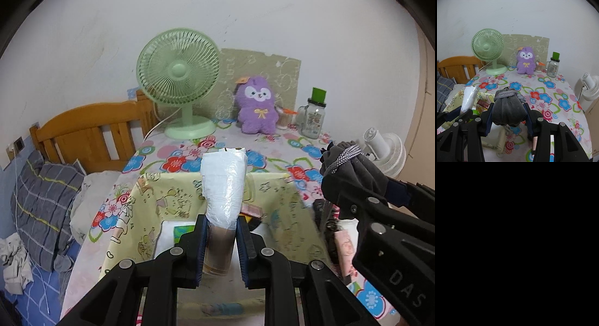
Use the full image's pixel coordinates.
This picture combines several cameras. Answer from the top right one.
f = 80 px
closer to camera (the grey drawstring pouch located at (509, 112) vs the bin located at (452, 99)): the grey drawstring pouch
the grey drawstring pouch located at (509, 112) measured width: 4.2 centimetres
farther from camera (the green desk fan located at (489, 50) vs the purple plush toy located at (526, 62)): the purple plush toy
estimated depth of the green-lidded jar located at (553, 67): 46.8 centimetres
